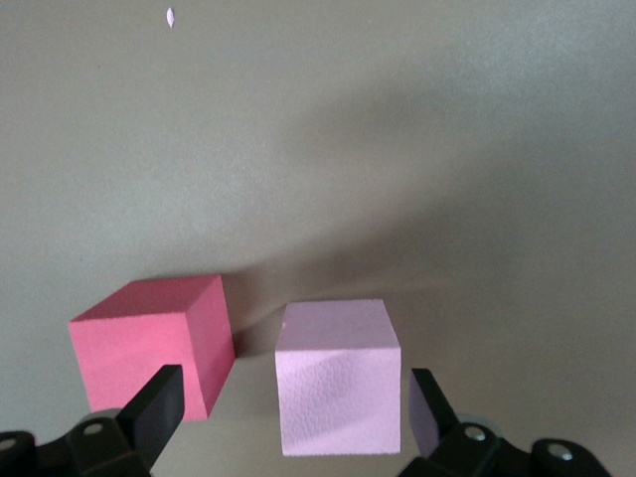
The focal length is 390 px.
The breadth of the pink cube at pixel (338, 388) is about 60 millimetres.
